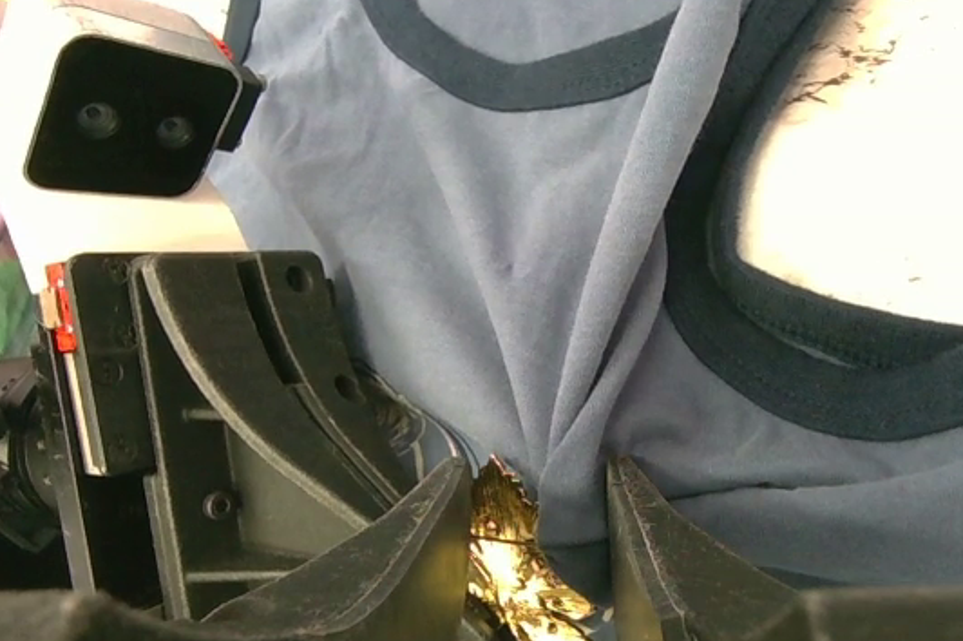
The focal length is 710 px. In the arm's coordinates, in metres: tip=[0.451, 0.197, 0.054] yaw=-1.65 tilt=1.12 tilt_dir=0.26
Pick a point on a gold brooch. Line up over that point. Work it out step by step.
Gold brooch: at (514, 582)
Going straight down, the gripper lands at: (553, 476)
Offset right in the picture ≈ -0.007 m
Offset up in the picture ≈ -0.023 m
Picture right, in the arm's axes = (cos(yaw), sin(yaw)) = (cos(-1.65), sin(-1.65)) = (-0.079, -0.997)
Picture up, in the arm's axes = (-sin(yaw), cos(yaw)) = (0.997, -0.079)
Move = offset right · picture right + offset up · picture up = -0.007 · (-0.079, -0.997) + (-0.023) · (0.997, -0.079) = (-0.022, 0.009) m
Goal = tip + move = (0.451, 0.197) + (-0.022, 0.009) = (0.429, 0.206) m
Length of the move = √((-0.022)² + 0.009²) = 0.024 m
Already lined up (within 0.02 m)? 0.024 ≥ 0.02, so no
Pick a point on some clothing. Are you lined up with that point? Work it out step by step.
Clothing: at (502, 133)
Going straight down, the gripper lands at: (553, 476)
Offset right in the picture ≈ -0.031 m
Offset up in the picture ≈ 0.096 m
Picture right, in the arm's axes = (cos(yaw), sin(yaw)) = (cos(-1.65), sin(-1.65)) = (-0.079, -0.997)
Picture up, in the arm's axes = (-sin(yaw), cos(yaw)) = (0.997, -0.079)
Move = offset right · picture right + offset up · picture up = -0.031 · (-0.079, -0.997) + 0.096 · (0.997, -0.079) = (0.098, 0.023) m
Goal = tip + move = (0.451, 0.197) + (0.098, 0.023) = (0.549, 0.220) m
Length of the move = √(0.098² + 0.023²) = 0.101 m
Lined up (within 0.02 m)? 0.101 ≥ 0.02, so no
